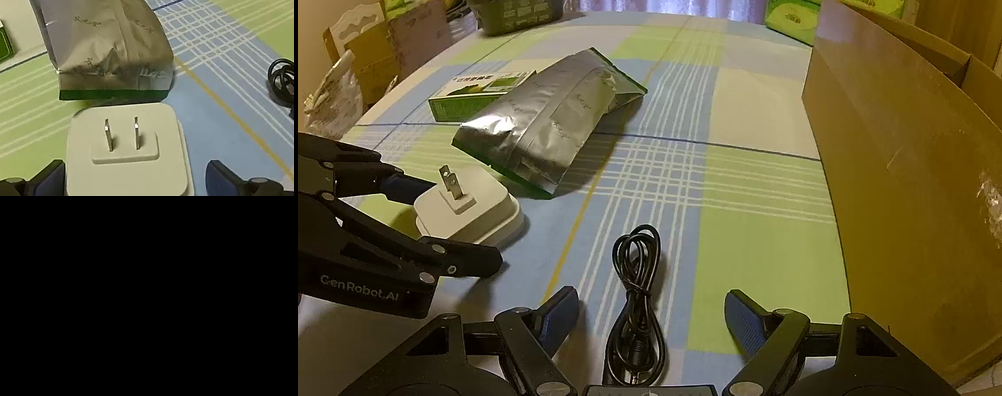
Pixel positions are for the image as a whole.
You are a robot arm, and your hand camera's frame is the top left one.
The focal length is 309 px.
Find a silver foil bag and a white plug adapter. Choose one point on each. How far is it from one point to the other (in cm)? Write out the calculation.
Silver foil bag: at (100, 26), depth ≈ 17.6 cm
White plug adapter: at (128, 170), depth ≈ 13.6 cm
Offset in the image plane ≈ 7.6 cm
Depth offset = 17.6 - 13.6 = 4.0 cm
Straight-line distance = √(offset in the image plane² + depth offset²) = √(7.6² + 4.0²) = 8.6 cm
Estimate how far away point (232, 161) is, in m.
0.170
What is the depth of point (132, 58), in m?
0.173
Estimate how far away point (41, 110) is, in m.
0.195
